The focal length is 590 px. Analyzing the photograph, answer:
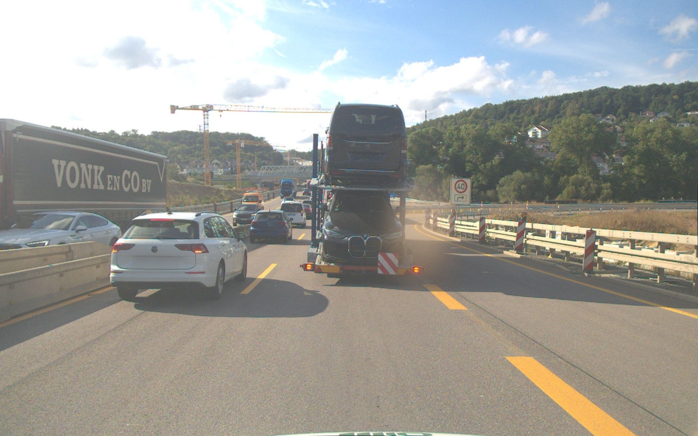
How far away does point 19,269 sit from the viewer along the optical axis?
32.8 ft

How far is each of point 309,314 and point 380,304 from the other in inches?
56.4

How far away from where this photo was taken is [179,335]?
7.26m

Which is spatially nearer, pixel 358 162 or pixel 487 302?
pixel 487 302

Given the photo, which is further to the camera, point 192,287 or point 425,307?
point 425,307

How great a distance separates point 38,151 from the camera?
18804mm

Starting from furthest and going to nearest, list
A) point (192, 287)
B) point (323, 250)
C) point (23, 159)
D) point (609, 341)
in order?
point (23, 159) > point (323, 250) > point (192, 287) > point (609, 341)

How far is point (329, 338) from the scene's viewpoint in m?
7.23

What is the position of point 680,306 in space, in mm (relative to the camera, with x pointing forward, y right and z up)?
(10207, 5669, -1532)

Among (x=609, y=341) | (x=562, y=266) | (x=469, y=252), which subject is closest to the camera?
(x=609, y=341)

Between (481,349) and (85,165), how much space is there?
19.6 meters

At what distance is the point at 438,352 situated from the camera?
21.8ft

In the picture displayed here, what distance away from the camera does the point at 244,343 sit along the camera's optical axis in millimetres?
6872

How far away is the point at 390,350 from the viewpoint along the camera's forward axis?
6.57 m

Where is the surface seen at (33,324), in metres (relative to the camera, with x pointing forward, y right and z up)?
(8.09, -4.43, -1.45)

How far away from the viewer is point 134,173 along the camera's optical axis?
1060 inches

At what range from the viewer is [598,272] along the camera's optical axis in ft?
52.6

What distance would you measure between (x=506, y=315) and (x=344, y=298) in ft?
9.56

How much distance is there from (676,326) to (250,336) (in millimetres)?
5964

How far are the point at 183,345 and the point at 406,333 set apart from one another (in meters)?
2.78

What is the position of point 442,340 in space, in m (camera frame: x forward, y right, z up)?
(7.14, 1.07, -1.47)

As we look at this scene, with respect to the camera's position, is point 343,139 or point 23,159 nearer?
point 343,139

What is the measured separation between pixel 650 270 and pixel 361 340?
488 inches
